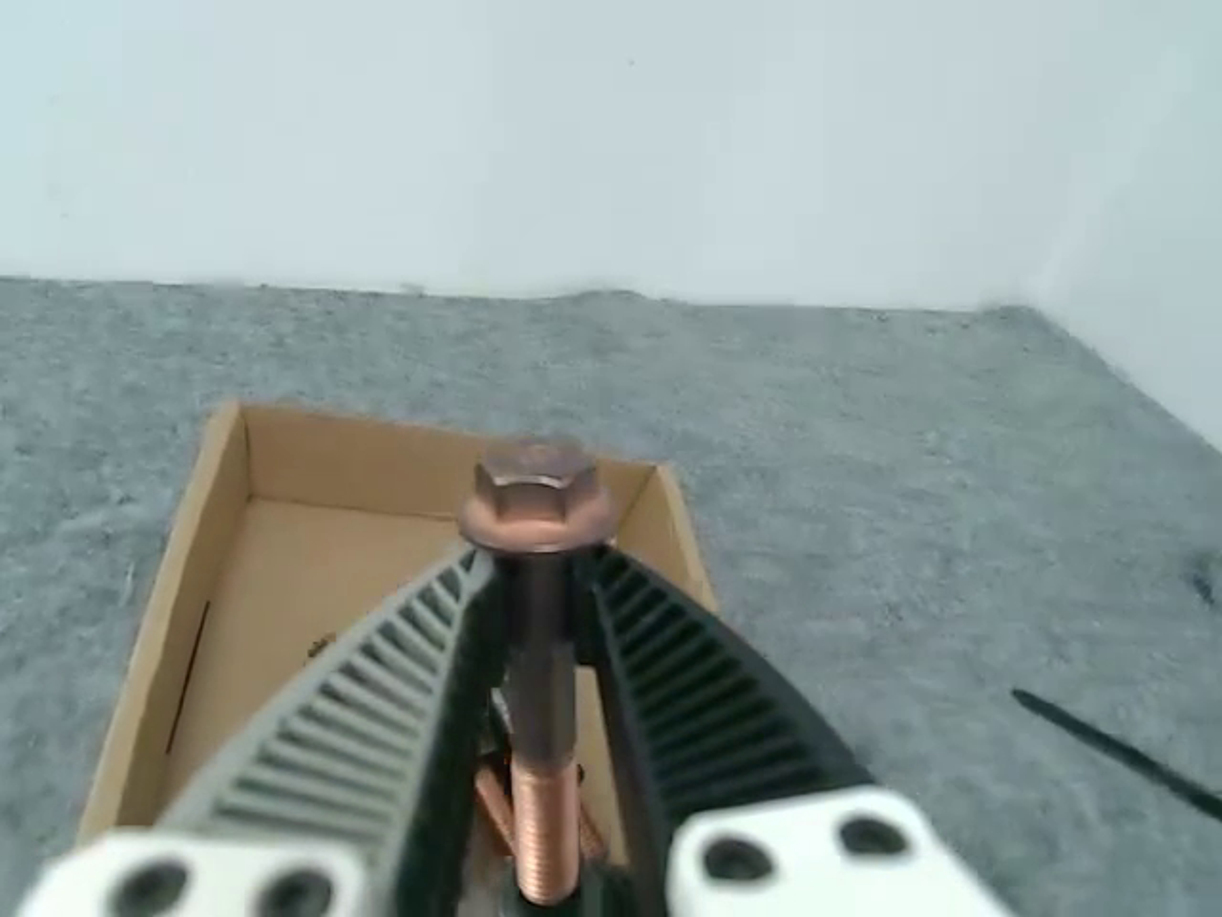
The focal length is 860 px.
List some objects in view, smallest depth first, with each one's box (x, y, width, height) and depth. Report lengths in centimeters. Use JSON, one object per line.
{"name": "brown cardboard box", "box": [80, 403, 634, 457], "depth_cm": 29.1}
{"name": "thin black stick", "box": [1012, 690, 210, 131], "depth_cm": 32.9}

